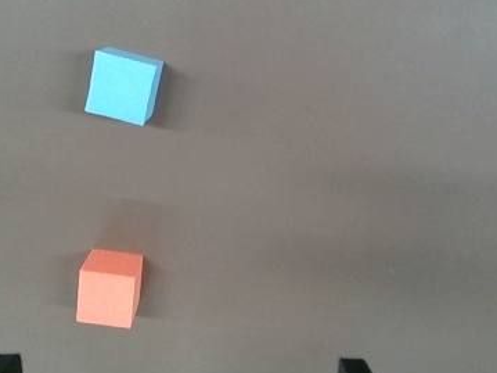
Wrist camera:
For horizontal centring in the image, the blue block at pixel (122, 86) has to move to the right.
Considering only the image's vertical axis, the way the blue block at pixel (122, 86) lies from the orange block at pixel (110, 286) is up.
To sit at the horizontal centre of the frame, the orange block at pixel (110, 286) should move right.
